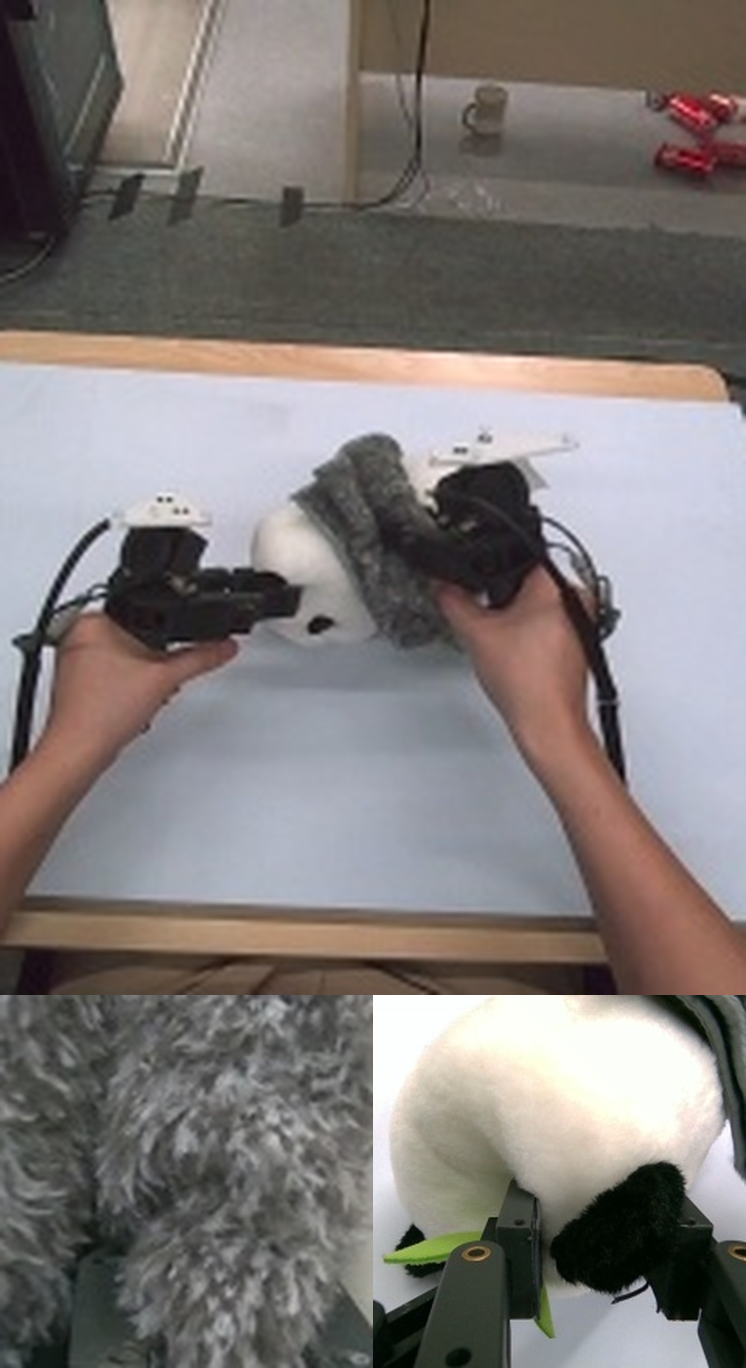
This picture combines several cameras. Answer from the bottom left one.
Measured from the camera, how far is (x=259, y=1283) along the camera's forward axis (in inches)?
3.15

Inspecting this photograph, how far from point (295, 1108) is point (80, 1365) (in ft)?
0.121

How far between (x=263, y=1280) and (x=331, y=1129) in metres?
0.020

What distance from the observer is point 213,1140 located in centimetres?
8.7

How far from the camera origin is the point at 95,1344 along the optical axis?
0.259 feet

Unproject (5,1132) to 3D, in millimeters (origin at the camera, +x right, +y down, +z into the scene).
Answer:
(-22, -6, 95)

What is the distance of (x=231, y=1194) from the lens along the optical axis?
0.085 metres

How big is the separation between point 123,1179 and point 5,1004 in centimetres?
2.6

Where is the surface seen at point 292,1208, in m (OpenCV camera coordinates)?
(0.011, 0.003, 0.084)

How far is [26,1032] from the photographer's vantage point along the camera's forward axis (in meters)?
0.095

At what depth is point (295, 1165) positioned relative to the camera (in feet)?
0.279

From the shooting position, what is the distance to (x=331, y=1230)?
0.086m

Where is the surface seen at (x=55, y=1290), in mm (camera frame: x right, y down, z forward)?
(-16, 14, 95)

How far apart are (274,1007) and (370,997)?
0.012m

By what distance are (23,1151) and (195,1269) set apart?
0.028 meters

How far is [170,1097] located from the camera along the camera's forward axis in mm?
90

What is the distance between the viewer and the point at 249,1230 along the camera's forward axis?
84mm
